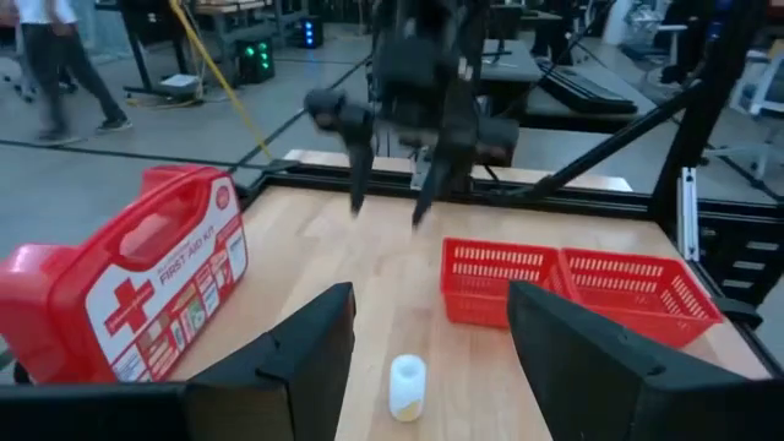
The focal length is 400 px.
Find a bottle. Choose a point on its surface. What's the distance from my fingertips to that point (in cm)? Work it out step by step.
Where the fingertips would meet: pixel (431, 294), depth ≈ 11.0 cm
Bottle: pixel (407, 386), depth ≈ 35.3 cm
Ahead = object depth − fingertip depth = 35.3 − 11.0 = 24.3 cm
Right of the fingertips ≈ 0.1 cm
Down from the fingertips ≈ 12.5 cm
Straight-line distance = √(ahead² + right² + down²) = √(24.3² + 0.1² + 12.5²) = 27.3 cm
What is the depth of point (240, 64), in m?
4.456
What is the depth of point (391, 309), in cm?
50.3
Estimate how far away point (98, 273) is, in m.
0.306
